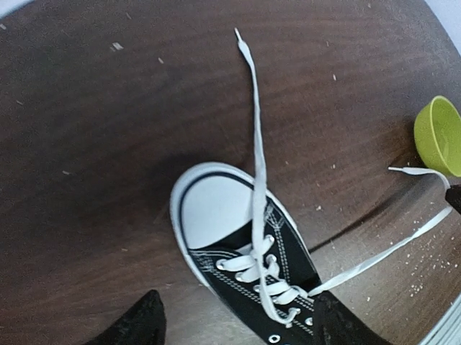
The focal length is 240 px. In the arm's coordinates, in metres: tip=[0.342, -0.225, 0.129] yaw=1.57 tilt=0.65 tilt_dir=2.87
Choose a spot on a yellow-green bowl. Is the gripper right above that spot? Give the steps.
Yellow-green bowl: at (437, 123)
Where the gripper would land: (217, 272)
Offset right in the image ~ 0.326 m
Offset up in the image ~ 0.171 m
Image right, in the arm's axes = (cos(yaw), sin(yaw)) = (cos(1.57), sin(1.57)) = (0.001, 1.000)
Image up, in the arm's axes = (-sin(yaw), cos(yaw)) = (-1.000, 0.001)
Move = offset right * image right + offset up * image up = 0.326 * (0.001, 1.000) + 0.171 * (-1.000, 0.001) = (-0.171, 0.326) m
Goal = tip + move = (0.342, -0.225) + (-0.171, 0.326) = (0.171, 0.101) m
Distance to move = sqrt((-0.171)**2 + 0.326**2) = 0.368 m
Lined up (within 0.02 m)? 0.368 >= 0.02, so no
